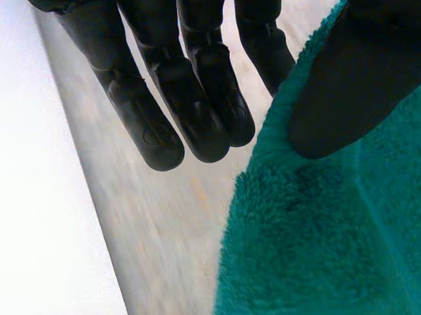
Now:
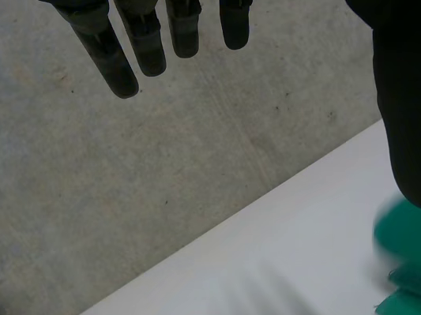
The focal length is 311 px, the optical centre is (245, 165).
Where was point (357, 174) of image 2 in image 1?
out of view
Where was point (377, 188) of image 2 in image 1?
out of view
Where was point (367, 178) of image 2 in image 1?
out of view
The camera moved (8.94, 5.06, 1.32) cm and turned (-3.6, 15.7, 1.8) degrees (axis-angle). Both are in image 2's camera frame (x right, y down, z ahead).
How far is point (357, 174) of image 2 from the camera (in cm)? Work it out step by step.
Same point in image 1: out of view, so can't triangulate
Depth by eye ≈ 52.4 cm
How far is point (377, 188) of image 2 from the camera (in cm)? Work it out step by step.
Same point in image 1: out of view, so can't triangulate
Depth by eye ≈ 44.3 cm
